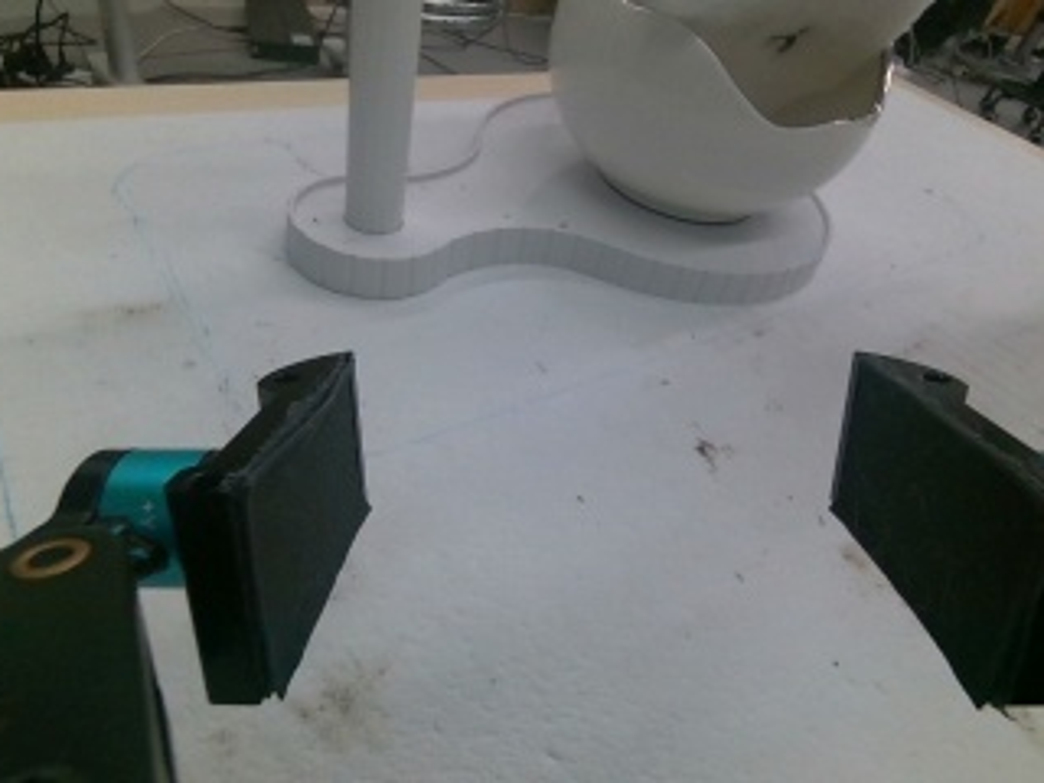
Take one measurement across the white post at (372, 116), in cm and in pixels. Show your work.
Actual size ~ 1.8 cm
Edge pixels: (351, 116), (410, 117)
Size in pixels = sqrt((410 - 351)**2 + (117 - 116)**2) = 59 px
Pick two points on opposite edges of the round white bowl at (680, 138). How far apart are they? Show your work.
Actual size ~ 11.6 cm
Edge pixels: (555, 90), (855, 150)
Size in pixels = sqrt((855 - 555)**2 + (150 - 90)**2) = 306 px
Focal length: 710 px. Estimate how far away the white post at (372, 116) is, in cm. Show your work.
Depth = focal length * actual size / size in pixels = 710 * 1.8 / 59 = 21.7 cm
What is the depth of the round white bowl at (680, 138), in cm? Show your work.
Depth = focal length * actual size / size in pixels = 710 * 11.6 / 306 = 26.9 cm
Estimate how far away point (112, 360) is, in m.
0.19
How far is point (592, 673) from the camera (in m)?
0.15
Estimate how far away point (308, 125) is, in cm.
31.4
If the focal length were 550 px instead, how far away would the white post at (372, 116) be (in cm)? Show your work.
Depth = focal length * actual size / size in pixels = 550 * 1.8 / 59 = 16.8 cm
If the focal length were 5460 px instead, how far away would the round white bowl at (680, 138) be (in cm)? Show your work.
Depth = focal length * actual size / size in pixels = 5460 * 11.6 / 306 = 207.0 cm
